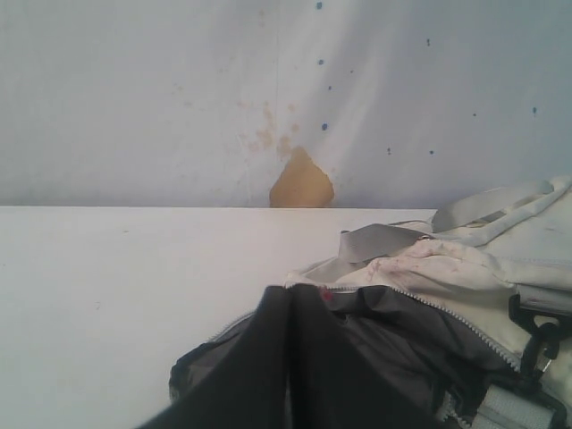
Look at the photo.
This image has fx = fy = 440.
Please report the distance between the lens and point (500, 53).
About 70 centimetres.

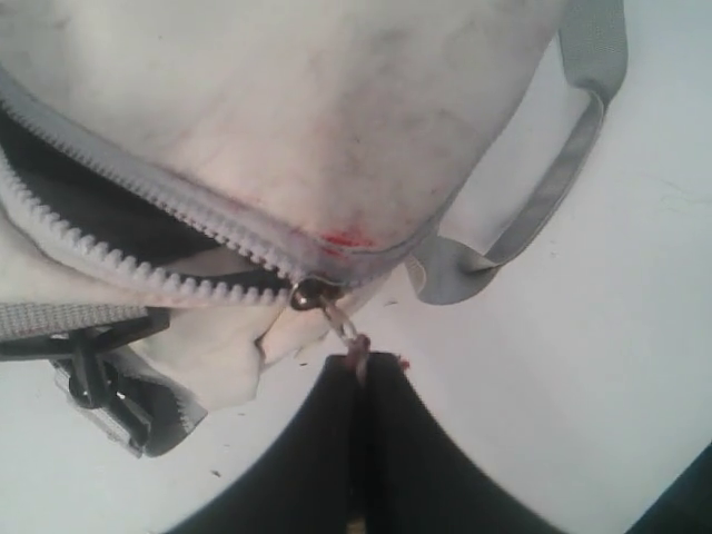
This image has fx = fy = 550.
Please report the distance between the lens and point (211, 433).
About 29 centimetres.

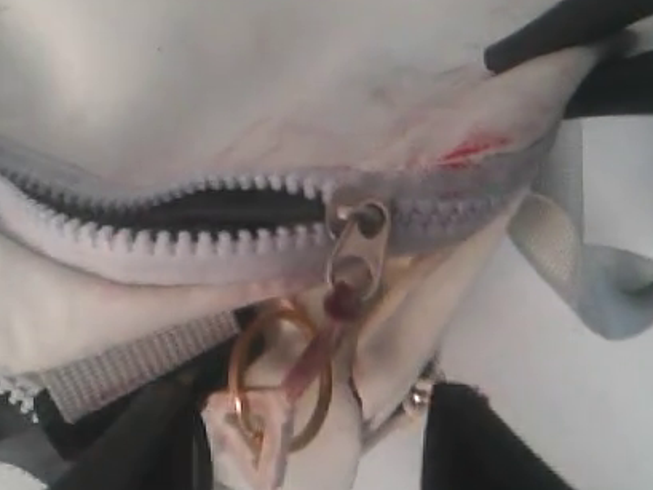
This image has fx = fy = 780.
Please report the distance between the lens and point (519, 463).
About 9 centimetres.

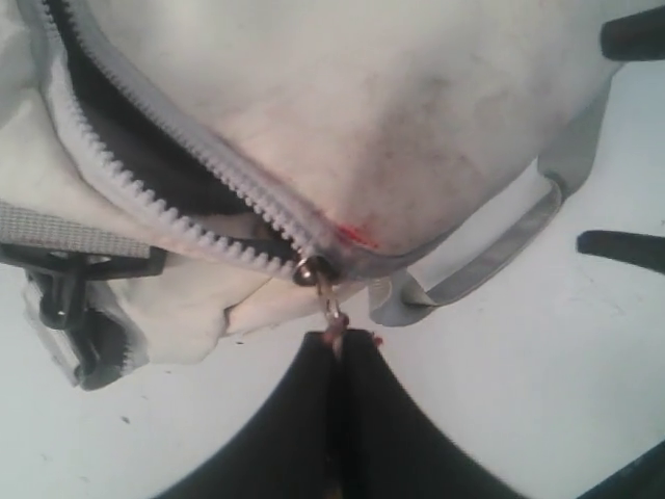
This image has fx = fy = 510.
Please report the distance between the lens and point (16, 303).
About 26 centimetres.

